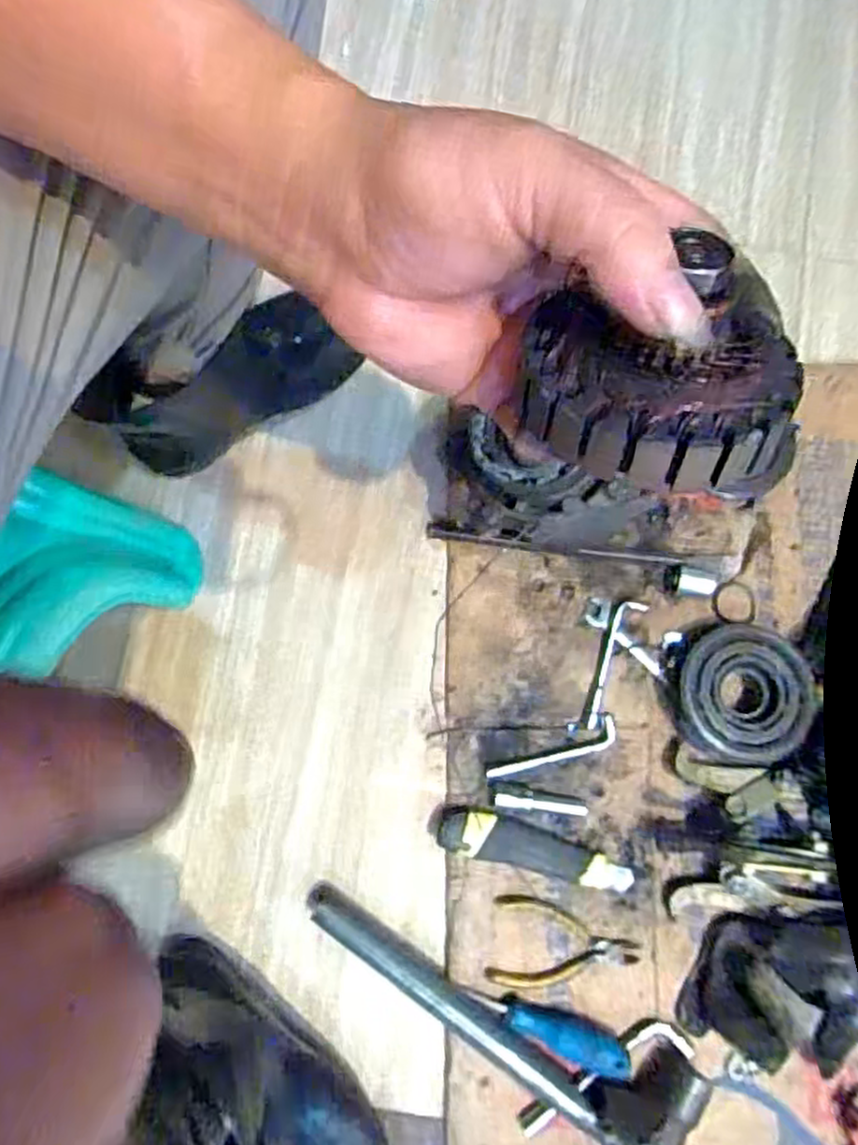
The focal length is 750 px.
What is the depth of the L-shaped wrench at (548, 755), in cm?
63.2
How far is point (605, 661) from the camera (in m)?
0.649
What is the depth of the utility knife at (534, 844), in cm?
61.2
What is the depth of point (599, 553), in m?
0.657
